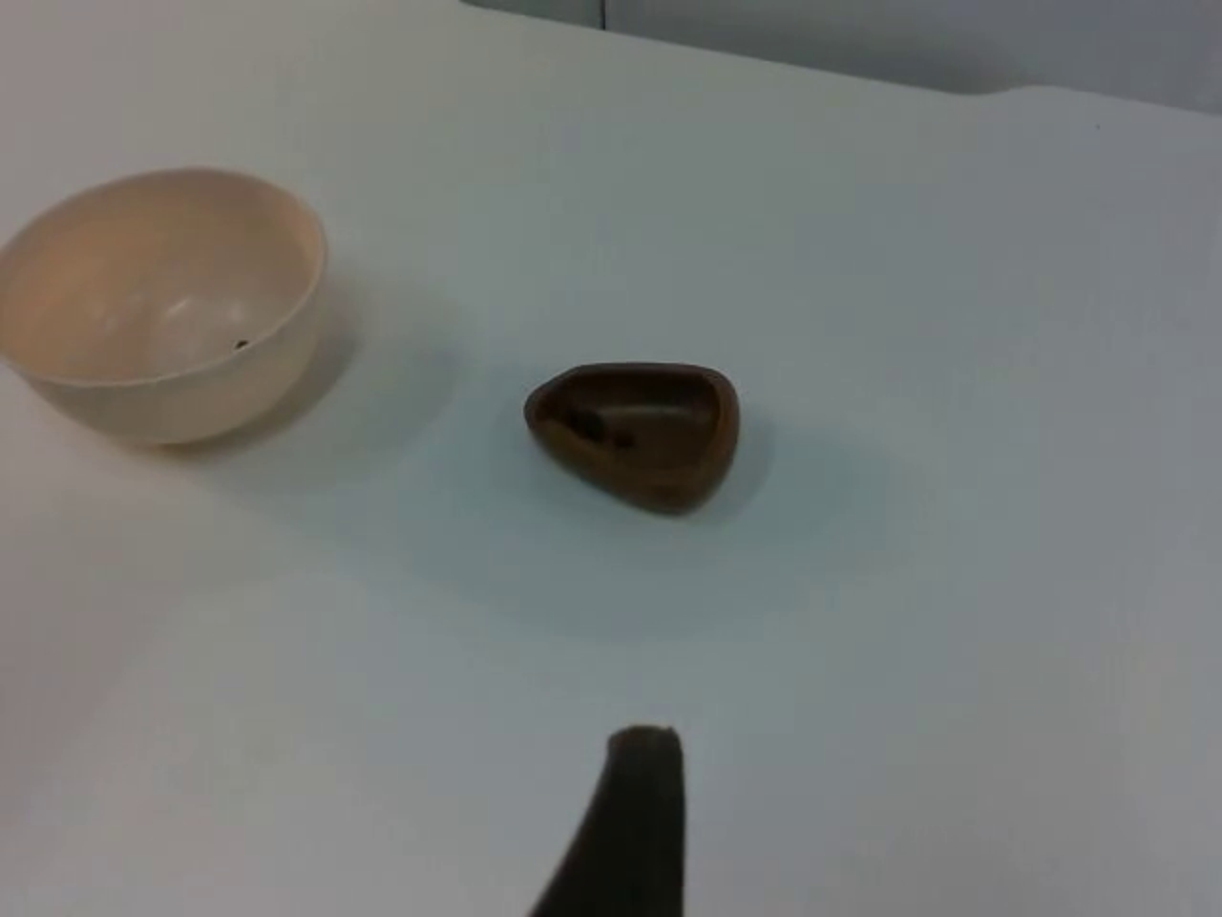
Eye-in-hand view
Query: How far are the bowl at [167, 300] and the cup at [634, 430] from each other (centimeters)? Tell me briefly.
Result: The estimated distance from the cup at [634, 430] to the bowl at [167, 300] is 24.0 centimetres.
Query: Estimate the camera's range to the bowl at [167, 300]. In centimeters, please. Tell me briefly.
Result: In camera coordinates, the bowl at [167, 300] has a depth of 56.8 centimetres.
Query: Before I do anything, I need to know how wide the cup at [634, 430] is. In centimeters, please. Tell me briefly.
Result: Measured across, the cup at [634, 430] comes to 8.6 centimetres.
